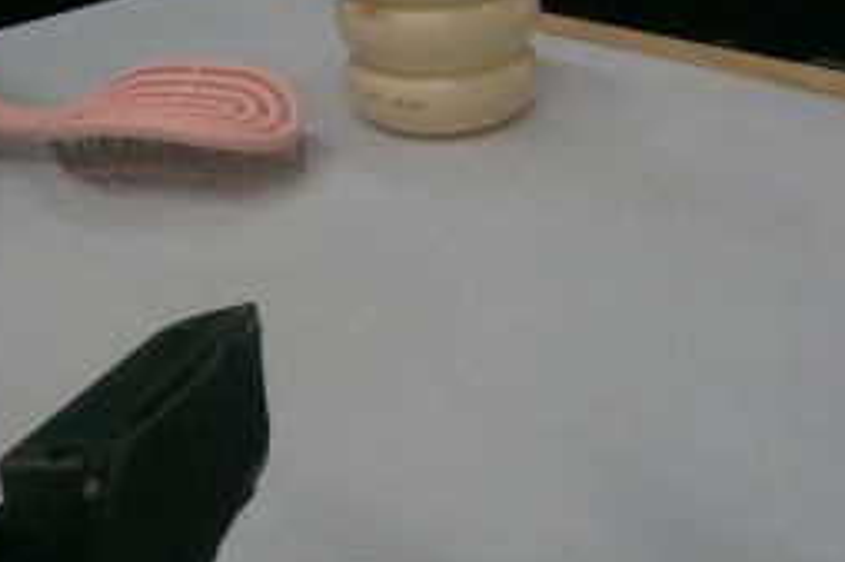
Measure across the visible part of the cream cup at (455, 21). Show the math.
Actual size ≈ 9.6 cm
Endpoints: (337, 21), (537, 21)
Apparent size = 537 - 337 = 200 px
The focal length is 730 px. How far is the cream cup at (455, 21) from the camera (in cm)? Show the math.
Distance from the camera = focal length · actual size / apparent size = 730 · 9.6 / 200 = 35.0 cm
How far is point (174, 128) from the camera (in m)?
0.310
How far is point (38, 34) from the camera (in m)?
0.520
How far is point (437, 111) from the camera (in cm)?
34.9
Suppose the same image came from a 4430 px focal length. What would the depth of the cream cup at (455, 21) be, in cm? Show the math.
Distance from the camera = focal length · actual size / apparent size = 4430 · 9.6 / 200 = 212.6 cm
